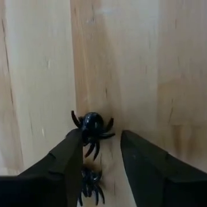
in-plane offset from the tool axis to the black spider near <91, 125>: Left by 7 mm, then up by 8 mm.
